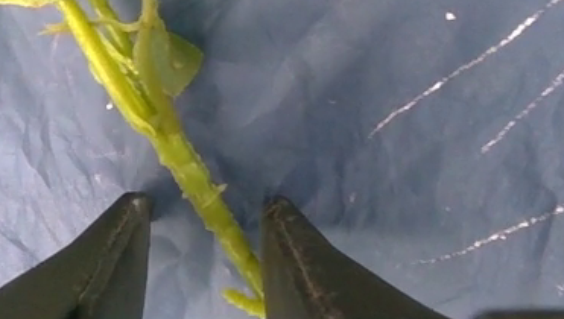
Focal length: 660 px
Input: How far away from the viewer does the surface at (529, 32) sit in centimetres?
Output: 12.3
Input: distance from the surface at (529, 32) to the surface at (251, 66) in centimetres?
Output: 5.1
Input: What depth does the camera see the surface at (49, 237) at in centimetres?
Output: 14.9
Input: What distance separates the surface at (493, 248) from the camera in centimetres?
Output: 14.0
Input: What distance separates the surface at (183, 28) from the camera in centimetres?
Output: 12.7
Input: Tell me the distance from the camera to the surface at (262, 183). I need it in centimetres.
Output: 13.9
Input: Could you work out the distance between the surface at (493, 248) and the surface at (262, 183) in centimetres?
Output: 4.9
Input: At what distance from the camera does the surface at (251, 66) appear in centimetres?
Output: 12.9
